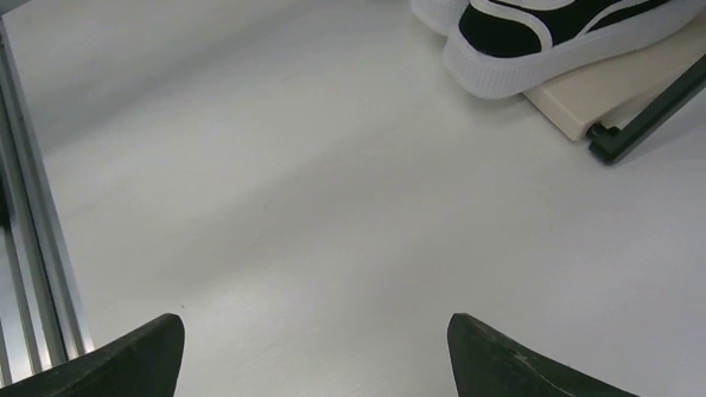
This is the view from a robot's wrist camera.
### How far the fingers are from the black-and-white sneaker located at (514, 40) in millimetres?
315 mm

